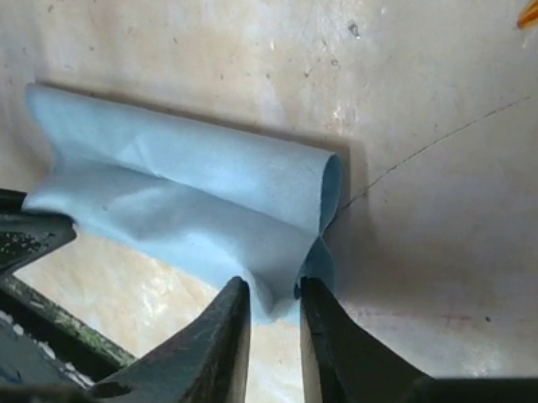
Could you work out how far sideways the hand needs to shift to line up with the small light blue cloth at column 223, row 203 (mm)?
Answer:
left 15
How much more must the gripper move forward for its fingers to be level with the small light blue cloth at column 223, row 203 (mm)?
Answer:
20
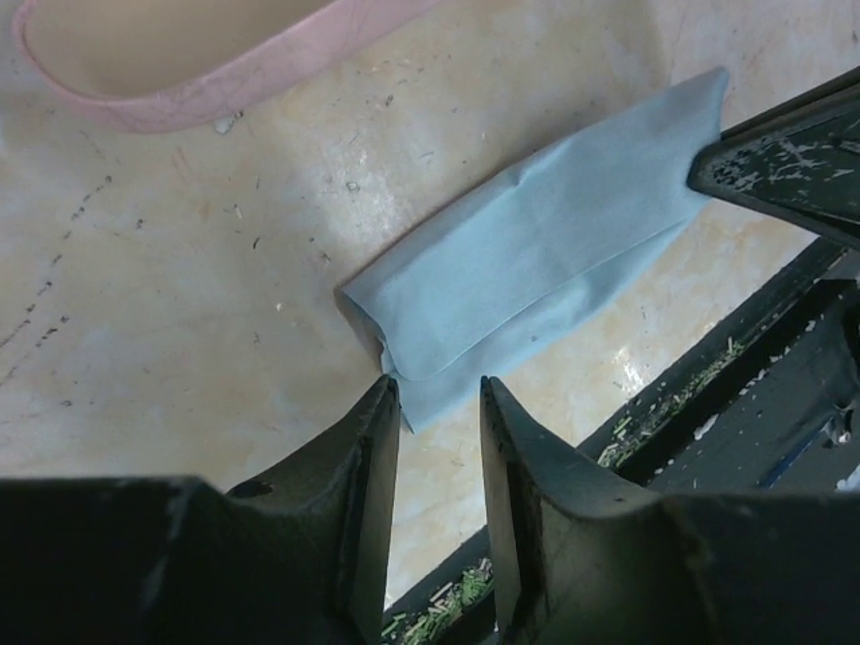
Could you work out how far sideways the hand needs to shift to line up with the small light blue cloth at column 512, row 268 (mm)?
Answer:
right 24
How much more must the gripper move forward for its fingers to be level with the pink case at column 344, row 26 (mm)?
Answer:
26
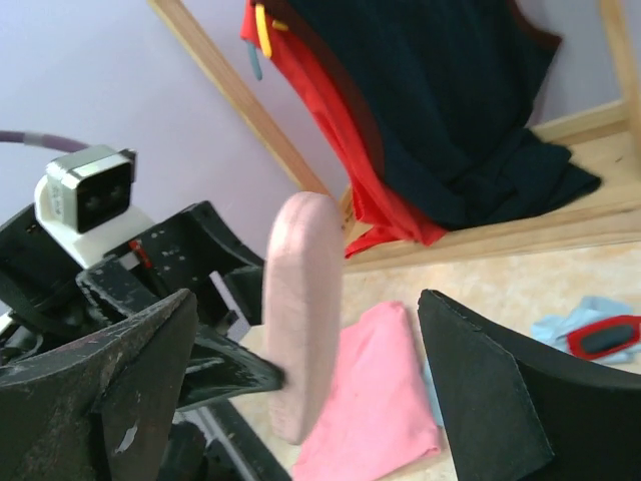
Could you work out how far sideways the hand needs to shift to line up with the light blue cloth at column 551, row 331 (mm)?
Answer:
right 266
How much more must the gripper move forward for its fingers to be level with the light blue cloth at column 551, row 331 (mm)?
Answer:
127
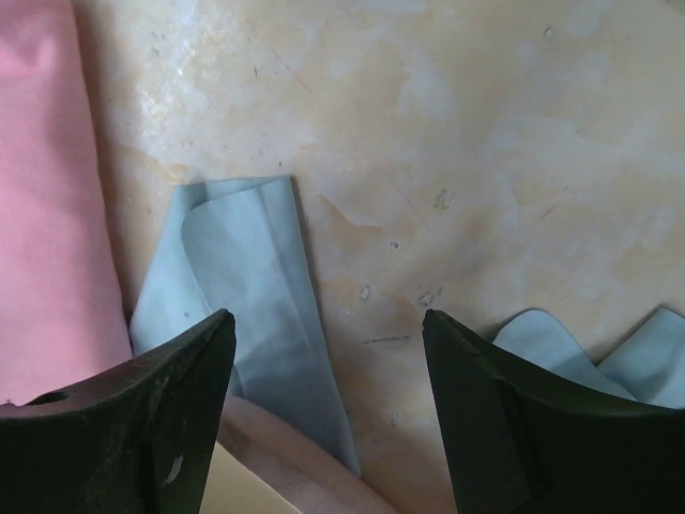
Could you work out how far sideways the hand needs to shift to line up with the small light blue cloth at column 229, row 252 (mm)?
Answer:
left 41
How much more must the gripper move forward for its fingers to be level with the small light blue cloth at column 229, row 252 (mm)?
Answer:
29
